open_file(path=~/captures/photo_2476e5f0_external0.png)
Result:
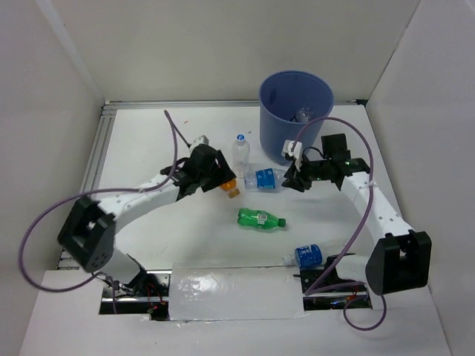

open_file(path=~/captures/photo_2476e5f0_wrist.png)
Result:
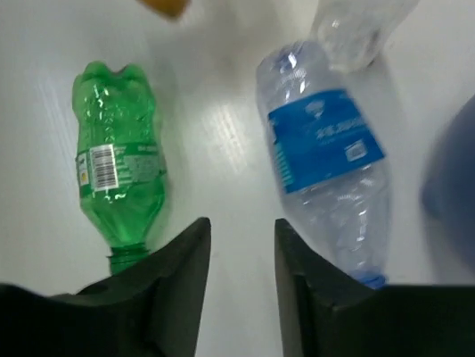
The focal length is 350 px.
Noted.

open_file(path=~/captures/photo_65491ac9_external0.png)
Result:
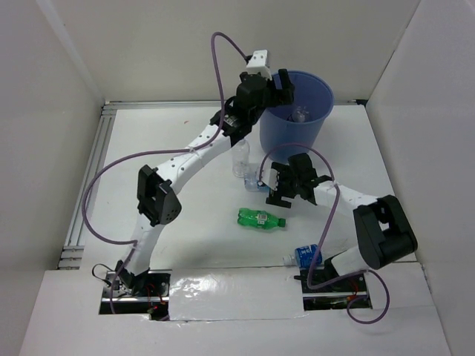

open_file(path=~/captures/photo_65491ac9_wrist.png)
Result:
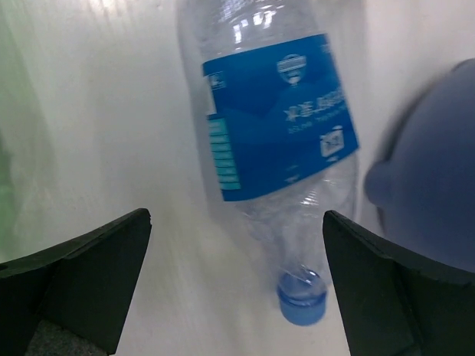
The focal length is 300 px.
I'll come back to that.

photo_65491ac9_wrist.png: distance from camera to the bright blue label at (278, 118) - 131 mm
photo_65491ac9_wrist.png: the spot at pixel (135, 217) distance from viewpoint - 133 mm
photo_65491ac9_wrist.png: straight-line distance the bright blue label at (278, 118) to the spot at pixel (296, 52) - 28 mm
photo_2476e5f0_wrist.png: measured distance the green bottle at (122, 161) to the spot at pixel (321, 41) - 203 mm
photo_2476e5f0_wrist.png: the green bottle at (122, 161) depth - 246 mm
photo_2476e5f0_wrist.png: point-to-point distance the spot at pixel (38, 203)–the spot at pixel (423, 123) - 344 mm
